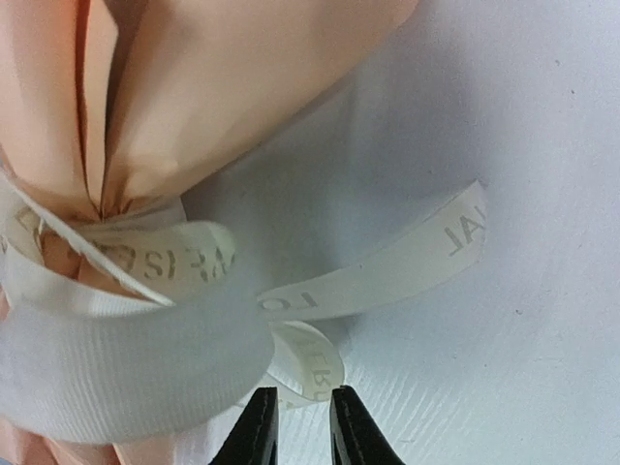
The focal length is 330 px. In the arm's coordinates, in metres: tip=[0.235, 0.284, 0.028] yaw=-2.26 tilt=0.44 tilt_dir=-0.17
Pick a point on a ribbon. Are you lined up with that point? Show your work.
Ribbon: pixel (316, 363)
Spot straight below the gripper: (326, 359)
Error right in the picture ~ -0.004 m
Error up in the picture ~ -0.002 m
Picture right, in the arm's axes = (cos(yaw), sin(yaw)) = (cos(-2.26), sin(-2.26)) = (-0.636, -0.772)
Picture up, in the arm's axes = (-sin(yaw), cos(yaw)) = (0.772, -0.636)
Move = error right * picture right + error up * picture up = -0.004 * (-0.636, -0.772) + (-0.002) * (0.772, -0.636) = (0.001, 0.004) m
New position = tip + move = (0.235, 0.284) + (0.001, 0.004) = (0.236, 0.288) m
Length of the move = sqrt(0.001**2 + 0.004**2) = 0.004 m
Lined up (within 0.02 m)? 0.004 < 0.02, so yes
